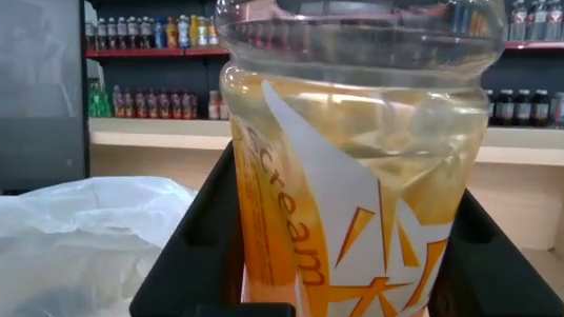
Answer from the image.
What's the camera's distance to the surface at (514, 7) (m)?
1.645 m.
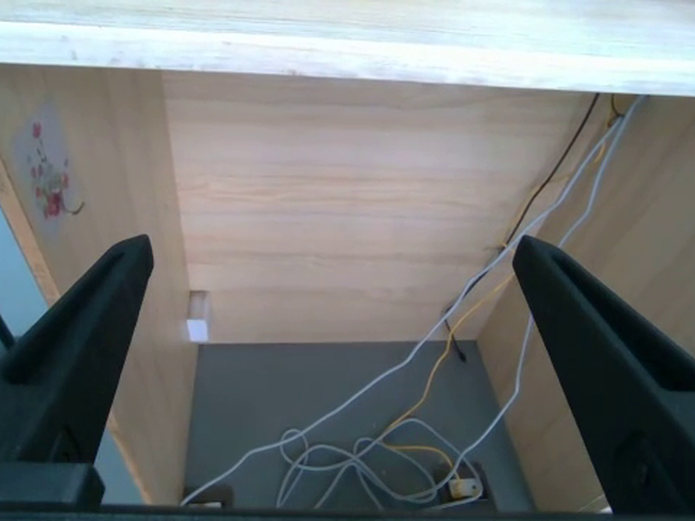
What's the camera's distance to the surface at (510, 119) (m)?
0.874 m.
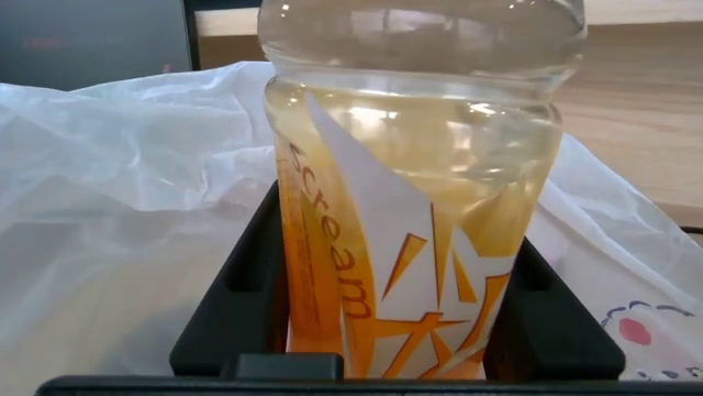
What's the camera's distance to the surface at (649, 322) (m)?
0.145 m.
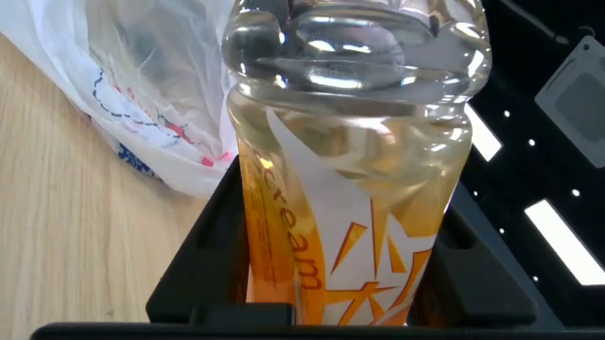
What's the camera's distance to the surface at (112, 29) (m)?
0.383 m.
